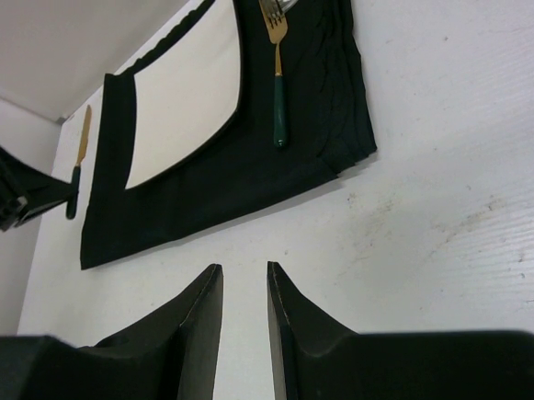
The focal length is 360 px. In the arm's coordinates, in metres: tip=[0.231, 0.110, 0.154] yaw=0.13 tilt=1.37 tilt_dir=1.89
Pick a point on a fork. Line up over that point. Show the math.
Fork: pixel (272, 13)
Spot straight below the gripper: (386, 313)
Offset right in the image ≈ -0.066 m
Offset up in the image ≈ 0.331 m
Image right, in the arm's axes = (cos(yaw), sin(yaw)) = (cos(0.13), sin(0.13)) = (0.992, 0.130)
Image up, in the arm's axes = (-sin(yaw), cos(yaw)) = (-0.130, 0.992)
Move = offset right × image right + offset up × image up = -0.066 × (0.992, 0.130) + 0.331 × (-0.130, 0.992) = (-0.109, 0.320) m
Goal = tip + move = (0.231, 0.110) + (-0.109, 0.320) = (0.122, 0.430) m
Length of the move = √((-0.109)² + 0.320²) = 0.338 m
Lined up to begin with (within 0.02 m)? 0.338 ≥ 0.02, so no
